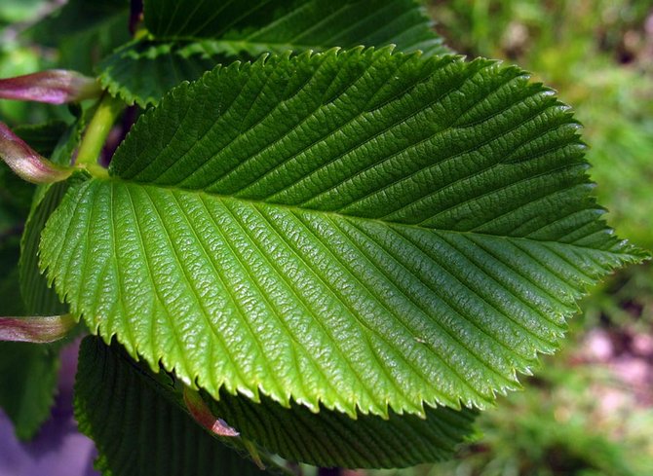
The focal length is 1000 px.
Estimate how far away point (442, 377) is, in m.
0.132
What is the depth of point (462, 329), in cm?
13.5
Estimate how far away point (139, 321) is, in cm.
13.0
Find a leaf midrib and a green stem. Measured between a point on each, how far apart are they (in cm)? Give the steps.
Leaf midrib: at (380, 222), depth ~ 14.1 cm
Green stem: at (98, 134), depth ~ 15.3 cm
Difference in the image plane ~ 4.5 cm
Depth difference = 15.3 - 14.1 = 1.2 cm
Straight-line distance = sqrt(difference in the image plane**2 + depth difference**2) = sqrt(4.5**2 + 1.2**2) = 4.7 cm
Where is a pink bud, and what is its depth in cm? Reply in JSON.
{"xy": [206, 414], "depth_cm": 13.5}
